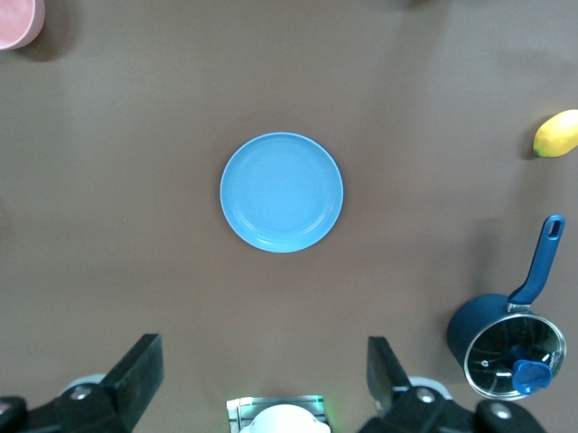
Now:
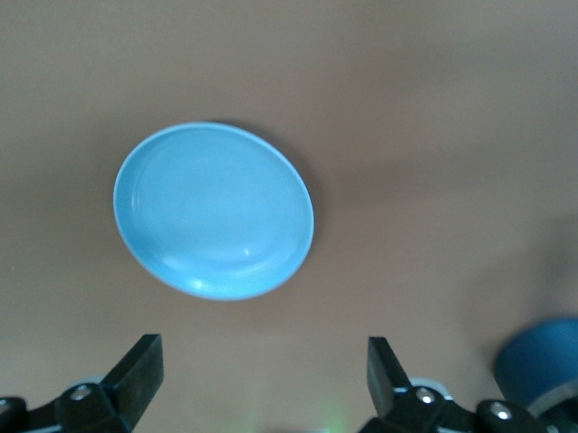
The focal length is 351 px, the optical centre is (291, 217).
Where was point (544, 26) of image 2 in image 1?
[467, 113]
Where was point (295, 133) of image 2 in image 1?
[338, 149]
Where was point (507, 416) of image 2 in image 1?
on the gripper
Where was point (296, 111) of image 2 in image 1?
[341, 136]
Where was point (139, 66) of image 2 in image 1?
[260, 99]
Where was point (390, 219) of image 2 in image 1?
[385, 210]
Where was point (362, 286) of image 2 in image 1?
[363, 257]
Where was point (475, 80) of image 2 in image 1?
[435, 134]
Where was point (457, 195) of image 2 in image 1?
[425, 199]
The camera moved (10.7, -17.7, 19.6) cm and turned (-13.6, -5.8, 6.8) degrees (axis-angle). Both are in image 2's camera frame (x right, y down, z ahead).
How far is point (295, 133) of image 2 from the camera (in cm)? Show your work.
In image 1: (338, 149)
Lens distortion: small
Corrected for the turn = (338, 149) rotated by (13.6, 5.8, -6.8) degrees = (366, 46)
Parallax in y = 46 - 133 = -87 px
Pixels from centre = 46 - 217 = -171 px
Depth = (focal length · move down - pixels from centre · move ahead) / parallax = (351 · (-17.7) - (-171) · 19.6) / (-87) = (-6212.7 - (-3351.6)) / (-87) = -2861.1 / (-87) = 32.9 cm
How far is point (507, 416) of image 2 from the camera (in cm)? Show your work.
In image 1: it moves with the camera, so can't triangulate
Estimated depth ≈ 9.2 cm
